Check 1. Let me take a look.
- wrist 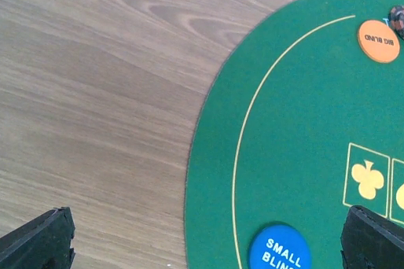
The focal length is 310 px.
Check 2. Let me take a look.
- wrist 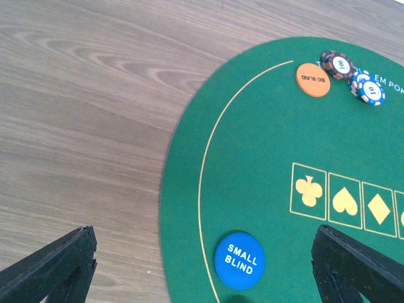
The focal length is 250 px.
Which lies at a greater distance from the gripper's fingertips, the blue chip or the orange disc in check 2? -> the orange disc
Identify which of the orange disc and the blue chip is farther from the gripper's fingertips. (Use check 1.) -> the orange disc
